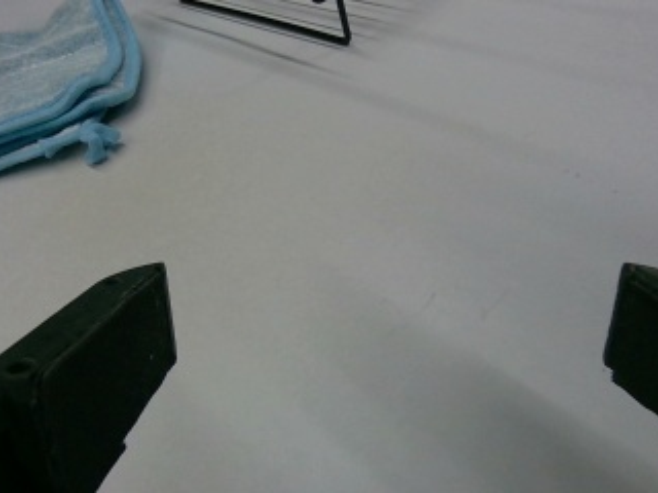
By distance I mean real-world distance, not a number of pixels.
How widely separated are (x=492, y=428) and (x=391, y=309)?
0.164ft

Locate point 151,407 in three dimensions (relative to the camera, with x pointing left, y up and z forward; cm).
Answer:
(6.1, -5.6, 15.6)

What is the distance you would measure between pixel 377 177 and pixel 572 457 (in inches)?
5.05

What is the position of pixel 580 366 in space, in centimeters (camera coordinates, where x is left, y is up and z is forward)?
(-7.6, -3.6, 13.1)

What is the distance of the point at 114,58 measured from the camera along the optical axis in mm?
290

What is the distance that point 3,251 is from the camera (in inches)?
9.02

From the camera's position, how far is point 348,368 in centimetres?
14.8

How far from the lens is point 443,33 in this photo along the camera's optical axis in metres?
0.262

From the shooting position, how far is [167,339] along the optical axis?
8.8cm

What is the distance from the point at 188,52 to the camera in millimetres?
322

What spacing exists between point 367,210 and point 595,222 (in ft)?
0.286

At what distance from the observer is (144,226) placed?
0.216 metres

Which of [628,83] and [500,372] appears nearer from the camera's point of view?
[500,372]

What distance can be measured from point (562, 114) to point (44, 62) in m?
0.328

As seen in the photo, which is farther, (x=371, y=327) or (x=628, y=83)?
(x=628, y=83)

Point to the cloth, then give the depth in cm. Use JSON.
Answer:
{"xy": [15, 70], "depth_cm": 31.4}

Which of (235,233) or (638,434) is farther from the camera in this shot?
(235,233)

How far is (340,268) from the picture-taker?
0.174 m
